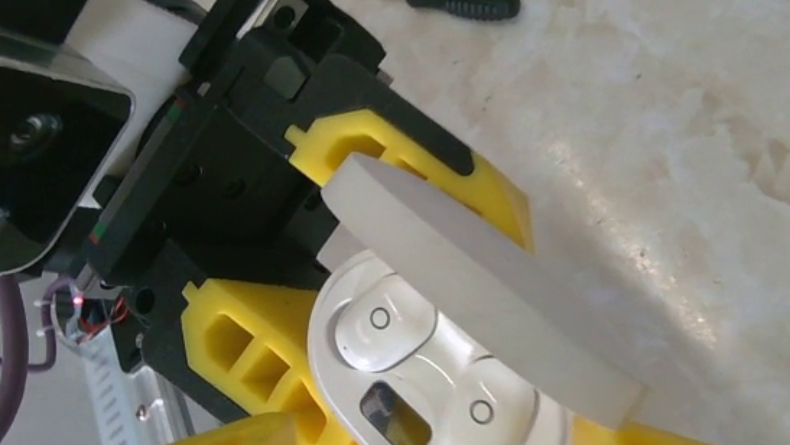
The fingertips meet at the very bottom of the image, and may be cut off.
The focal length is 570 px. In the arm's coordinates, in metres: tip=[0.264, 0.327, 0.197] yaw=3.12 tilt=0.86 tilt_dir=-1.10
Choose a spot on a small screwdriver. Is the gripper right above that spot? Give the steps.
Small screwdriver: pixel (467, 0)
Spot straight below the gripper: (463, 437)
Gap right in the image ≈ -0.064 m
Gap up in the image ≈ 0.219 m
Image right, in the arm's axes = (cos(yaw), sin(yaw)) = (cos(3.12), sin(3.12)) = (-1.000, 0.022)
Image up, in the arm's axes = (-sin(yaw), cos(yaw)) = (-0.022, -1.000)
Move = gap right × image right + gap up × image up = -0.064 × (-1.000, 0.022) + 0.219 × (-0.022, -1.000) = (0.059, -0.220) m
Goal = tip + move = (0.264, 0.327) + (0.059, -0.220) = (0.323, 0.107) m
Distance to move = √(0.059² + (-0.220)²) = 0.228 m
Lined up (within 0.02 m)? 0.228 ≥ 0.02, so no
